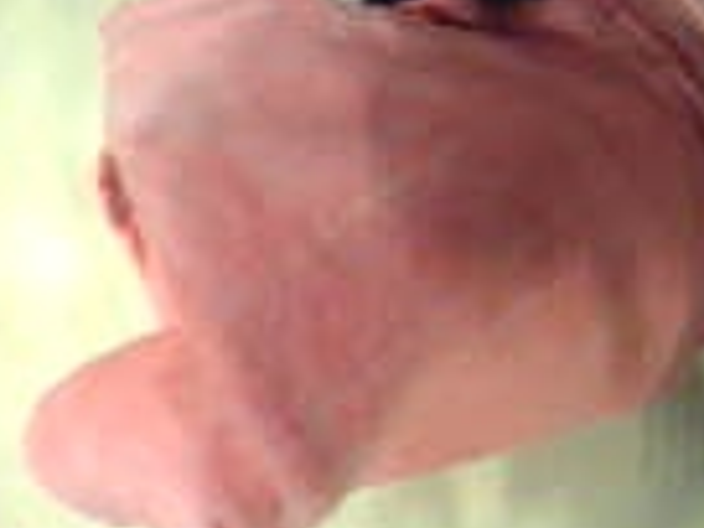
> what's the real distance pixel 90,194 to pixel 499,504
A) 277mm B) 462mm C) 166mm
C)
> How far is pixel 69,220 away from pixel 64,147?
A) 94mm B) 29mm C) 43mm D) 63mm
B)
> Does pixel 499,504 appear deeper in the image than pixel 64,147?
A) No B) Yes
A)
